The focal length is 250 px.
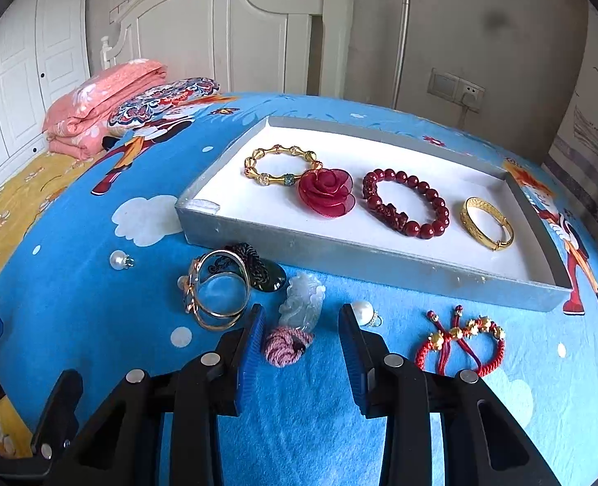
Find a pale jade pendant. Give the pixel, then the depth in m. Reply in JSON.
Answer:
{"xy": [301, 297], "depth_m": 0.128}

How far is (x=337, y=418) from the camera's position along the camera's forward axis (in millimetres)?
96

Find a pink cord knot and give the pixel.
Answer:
(285, 344)

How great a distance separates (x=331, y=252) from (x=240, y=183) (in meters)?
0.118

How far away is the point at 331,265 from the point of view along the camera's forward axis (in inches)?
5.73

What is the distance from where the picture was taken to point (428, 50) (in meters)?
0.522

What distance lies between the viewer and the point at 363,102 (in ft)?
2.439

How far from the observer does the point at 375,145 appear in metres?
0.250

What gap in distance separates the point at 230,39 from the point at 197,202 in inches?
37.11

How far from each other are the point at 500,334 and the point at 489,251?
3.16 inches

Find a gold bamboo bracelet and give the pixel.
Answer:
[277,166]

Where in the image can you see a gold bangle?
[486,223]

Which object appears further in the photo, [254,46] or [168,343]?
[254,46]

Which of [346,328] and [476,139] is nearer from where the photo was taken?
[346,328]

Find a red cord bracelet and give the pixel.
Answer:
(461,340)

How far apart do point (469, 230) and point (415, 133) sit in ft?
0.748

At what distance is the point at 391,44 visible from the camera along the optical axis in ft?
1.840

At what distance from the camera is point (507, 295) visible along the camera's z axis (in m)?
0.126

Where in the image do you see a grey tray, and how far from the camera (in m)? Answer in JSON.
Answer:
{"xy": [340, 248], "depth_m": 0.132}

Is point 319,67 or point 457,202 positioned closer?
point 457,202

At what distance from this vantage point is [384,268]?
0.445 feet

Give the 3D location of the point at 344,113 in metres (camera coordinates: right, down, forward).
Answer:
(0.073, -0.211, 0.372)

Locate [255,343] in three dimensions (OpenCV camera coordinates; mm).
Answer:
(-17, 40, 95)
